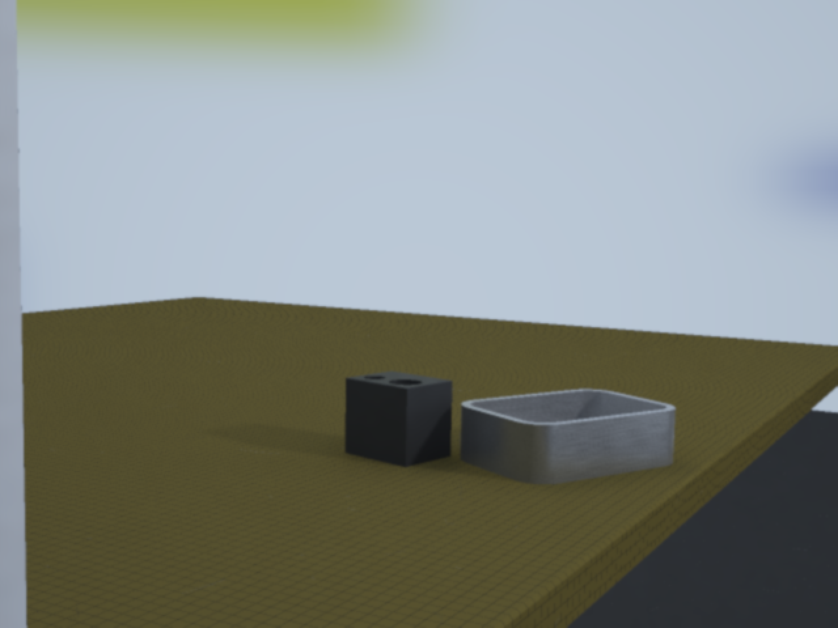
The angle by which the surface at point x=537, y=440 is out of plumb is 0 degrees.
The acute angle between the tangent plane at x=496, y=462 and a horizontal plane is 90 degrees.
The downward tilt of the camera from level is 6 degrees.
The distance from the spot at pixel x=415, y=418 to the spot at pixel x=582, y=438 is 11.6 centimeters.
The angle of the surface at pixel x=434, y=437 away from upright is 0 degrees.
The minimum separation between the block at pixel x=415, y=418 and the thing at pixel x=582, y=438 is 0.7 centimeters.
